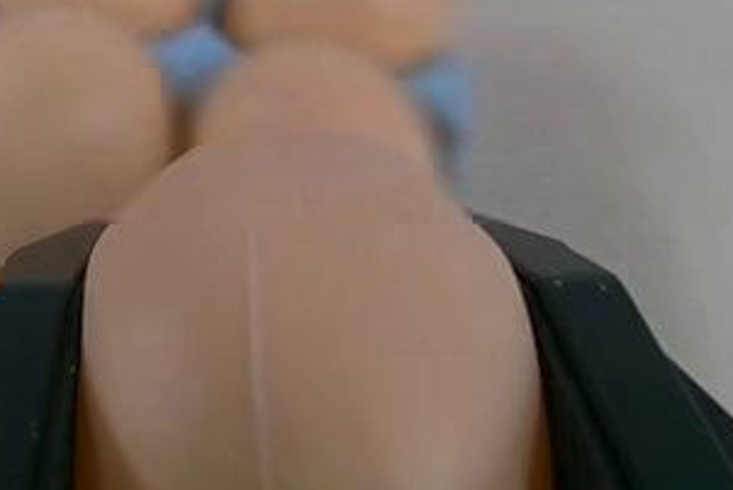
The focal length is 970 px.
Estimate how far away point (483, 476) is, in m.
0.06
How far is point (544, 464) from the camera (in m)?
0.07
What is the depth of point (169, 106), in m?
0.14
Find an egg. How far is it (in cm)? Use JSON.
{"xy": [300, 432], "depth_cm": 6.3}
